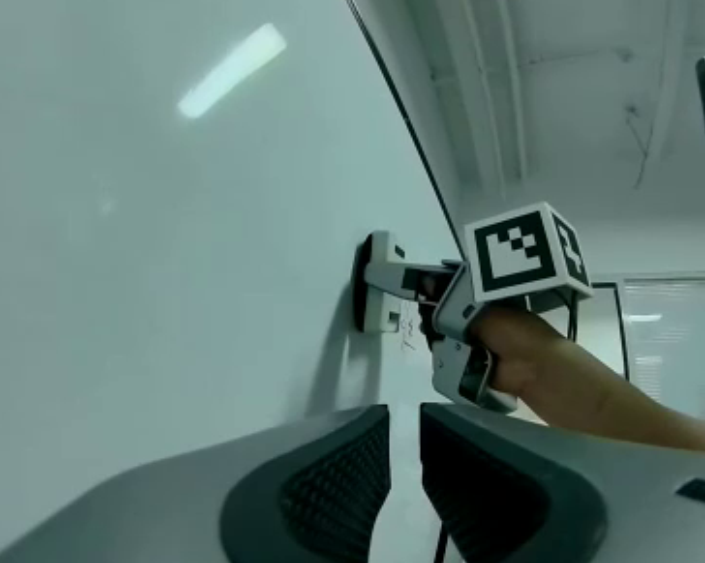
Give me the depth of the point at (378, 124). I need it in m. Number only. 0.36
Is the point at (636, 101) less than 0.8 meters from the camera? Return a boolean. false
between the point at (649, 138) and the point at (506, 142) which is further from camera point at (506, 142)
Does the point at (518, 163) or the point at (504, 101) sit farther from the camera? point at (518, 163)
